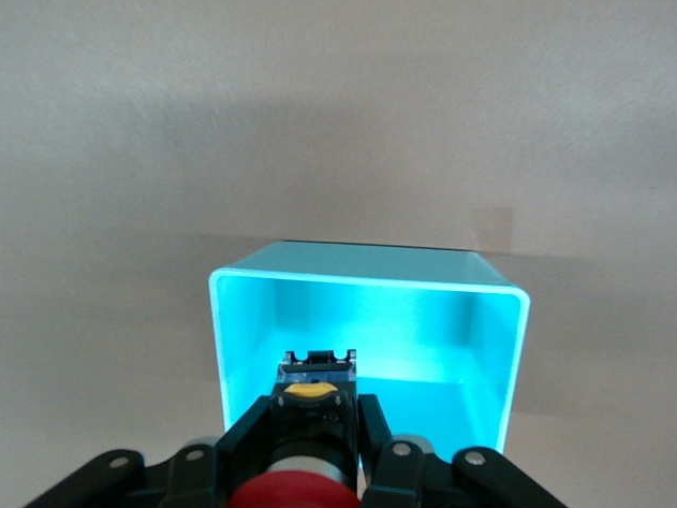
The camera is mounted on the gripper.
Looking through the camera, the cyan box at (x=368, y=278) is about 18.3 centimeters away.
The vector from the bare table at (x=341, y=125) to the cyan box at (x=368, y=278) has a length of 9.6 centimeters.
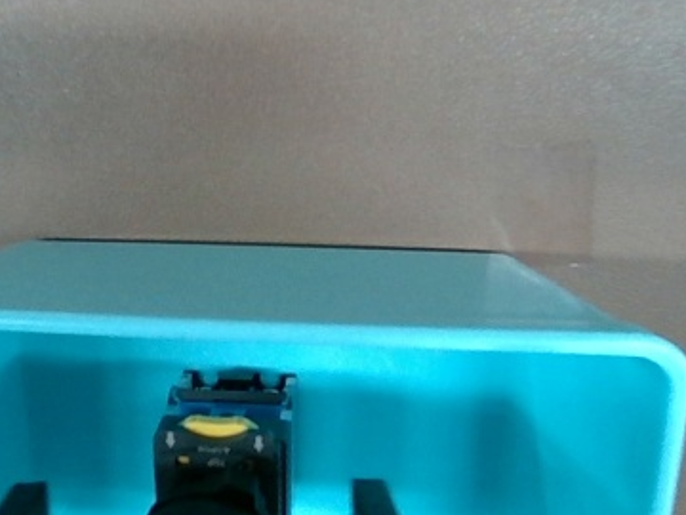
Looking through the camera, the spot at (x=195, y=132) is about 17.5 centimeters away.
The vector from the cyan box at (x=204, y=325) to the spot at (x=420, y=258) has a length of 7.3 centimeters.
